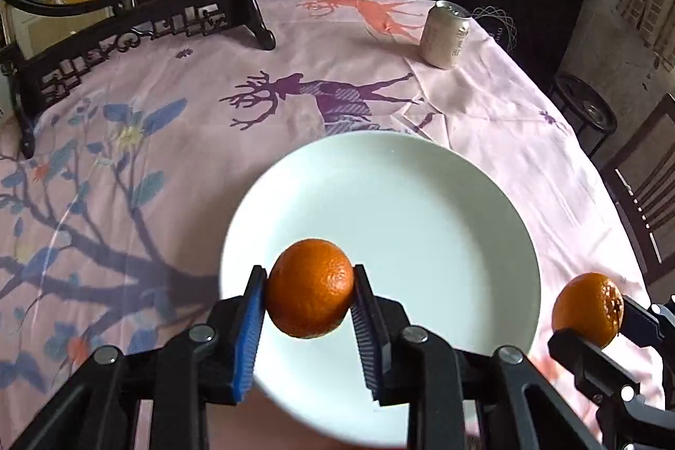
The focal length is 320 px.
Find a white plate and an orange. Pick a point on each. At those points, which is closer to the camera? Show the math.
White plate: at (441, 243), depth ≈ 25.7 cm
Orange: at (310, 280), depth ≈ 10.4 cm
Compare the depths: 10.4 < 25.7
Closer to the camera: orange
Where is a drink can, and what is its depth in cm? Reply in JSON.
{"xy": [447, 20], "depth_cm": 35.8}
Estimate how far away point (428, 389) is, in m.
0.056
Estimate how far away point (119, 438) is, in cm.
4.6
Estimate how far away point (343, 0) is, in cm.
53.1
